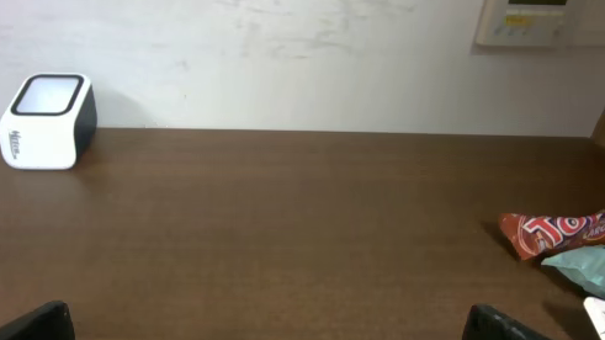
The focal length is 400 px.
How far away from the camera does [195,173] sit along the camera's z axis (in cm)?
49.2

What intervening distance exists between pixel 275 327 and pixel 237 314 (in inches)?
1.24

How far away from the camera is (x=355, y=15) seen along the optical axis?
573 mm

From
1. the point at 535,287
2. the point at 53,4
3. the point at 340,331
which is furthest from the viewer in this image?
the point at 53,4

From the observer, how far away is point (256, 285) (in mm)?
334

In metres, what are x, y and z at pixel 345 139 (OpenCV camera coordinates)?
(0.064, -0.046, 0.621)

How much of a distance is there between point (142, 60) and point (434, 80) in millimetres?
439

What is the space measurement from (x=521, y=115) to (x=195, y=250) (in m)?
0.573

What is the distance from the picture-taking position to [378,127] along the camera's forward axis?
658 mm

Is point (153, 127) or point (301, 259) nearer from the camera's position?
point (301, 259)

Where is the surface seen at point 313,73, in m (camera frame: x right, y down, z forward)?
(0.015, -0.144, 0.605)

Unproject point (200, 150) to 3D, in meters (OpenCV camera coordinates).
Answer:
(-0.143, -0.027, 0.549)

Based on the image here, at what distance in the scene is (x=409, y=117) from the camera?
2.152 feet

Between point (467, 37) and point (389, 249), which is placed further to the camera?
point (467, 37)

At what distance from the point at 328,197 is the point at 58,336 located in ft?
1.289

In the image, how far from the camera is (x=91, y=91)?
533 mm

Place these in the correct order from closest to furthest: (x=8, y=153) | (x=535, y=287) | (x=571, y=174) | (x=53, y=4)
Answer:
(x=535, y=287) < (x=8, y=153) < (x=53, y=4) < (x=571, y=174)

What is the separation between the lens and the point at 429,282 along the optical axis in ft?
1.173

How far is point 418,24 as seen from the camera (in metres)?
0.589

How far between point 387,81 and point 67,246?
1.596ft

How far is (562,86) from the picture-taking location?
66.1 centimetres

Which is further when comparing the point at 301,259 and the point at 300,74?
the point at 300,74

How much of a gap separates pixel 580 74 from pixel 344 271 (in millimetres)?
544
